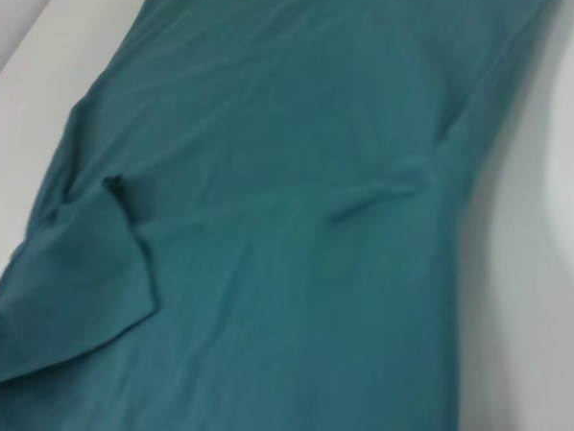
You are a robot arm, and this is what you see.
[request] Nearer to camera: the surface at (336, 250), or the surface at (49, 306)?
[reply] The surface at (336, 250)
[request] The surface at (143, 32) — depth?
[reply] 732 millimetres
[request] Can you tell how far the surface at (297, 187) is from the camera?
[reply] 401 millimetres
